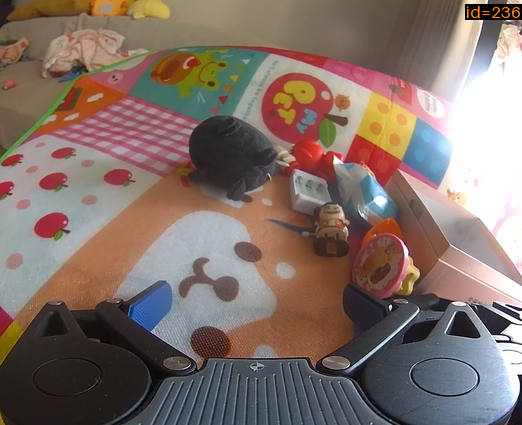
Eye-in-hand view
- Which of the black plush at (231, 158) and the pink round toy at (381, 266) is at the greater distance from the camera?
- It would be the black plush.
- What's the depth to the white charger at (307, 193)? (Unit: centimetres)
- It's about 30.5 centimetres away.
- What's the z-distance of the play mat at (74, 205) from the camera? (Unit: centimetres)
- Looks like 18.0 centimetres.
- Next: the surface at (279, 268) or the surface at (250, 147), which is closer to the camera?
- The surface at (279, 268) is nearer.
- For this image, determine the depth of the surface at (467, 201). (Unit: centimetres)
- Around 43.4 centimetres.
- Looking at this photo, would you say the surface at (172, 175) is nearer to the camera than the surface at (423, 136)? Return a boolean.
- true
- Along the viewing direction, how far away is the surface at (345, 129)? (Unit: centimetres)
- It's about 42.4 centimetres away.
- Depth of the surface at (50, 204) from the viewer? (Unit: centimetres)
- 16.9 centimetres from the camera.
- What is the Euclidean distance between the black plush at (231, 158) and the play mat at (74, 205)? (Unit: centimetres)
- Looks like 14.4 centimetres.
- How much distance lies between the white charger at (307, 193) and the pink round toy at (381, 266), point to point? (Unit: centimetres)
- Somewhere around 13.3 centimetres.
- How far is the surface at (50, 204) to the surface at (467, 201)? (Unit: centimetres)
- ~65.2 centimetres
